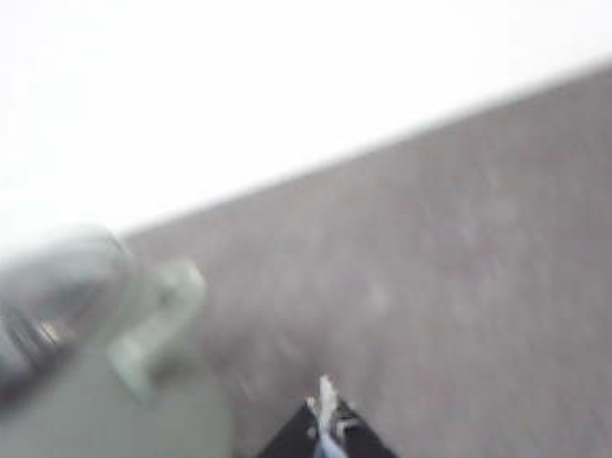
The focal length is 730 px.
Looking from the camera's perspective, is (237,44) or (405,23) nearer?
(405,23)

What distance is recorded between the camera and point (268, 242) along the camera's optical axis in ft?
2.38

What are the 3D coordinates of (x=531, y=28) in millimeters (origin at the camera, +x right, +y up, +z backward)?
(218, 193, -718)

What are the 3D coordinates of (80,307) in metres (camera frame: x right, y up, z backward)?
(-0.136, -0.048, -0.444)

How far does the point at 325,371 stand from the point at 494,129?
1.204 ft

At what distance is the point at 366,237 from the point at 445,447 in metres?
0.29

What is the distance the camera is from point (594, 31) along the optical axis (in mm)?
704

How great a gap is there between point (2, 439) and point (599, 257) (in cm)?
34.8

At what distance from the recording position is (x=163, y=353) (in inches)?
12.73

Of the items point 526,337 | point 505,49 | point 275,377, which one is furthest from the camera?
point 505,49

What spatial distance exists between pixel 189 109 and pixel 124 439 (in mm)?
582

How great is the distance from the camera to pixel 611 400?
0.34 m

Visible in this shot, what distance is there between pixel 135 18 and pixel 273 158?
208 mm

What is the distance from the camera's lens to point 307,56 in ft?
2.58

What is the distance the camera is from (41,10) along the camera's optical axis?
81.6cm

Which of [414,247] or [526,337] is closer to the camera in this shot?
[526,337]

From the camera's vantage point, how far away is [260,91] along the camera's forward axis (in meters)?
0.82

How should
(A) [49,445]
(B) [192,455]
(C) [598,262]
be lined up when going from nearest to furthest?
1. (A) [49,445]
2. (B) [192,455]
3. (C) [598,262]

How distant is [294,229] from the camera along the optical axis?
2.385ft

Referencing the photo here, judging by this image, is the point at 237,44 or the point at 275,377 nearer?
the point at 275,377

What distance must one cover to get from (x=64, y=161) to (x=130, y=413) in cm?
66.0

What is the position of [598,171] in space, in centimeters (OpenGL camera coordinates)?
(22.0, 4.3, -55.0)

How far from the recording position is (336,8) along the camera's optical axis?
2.470ft
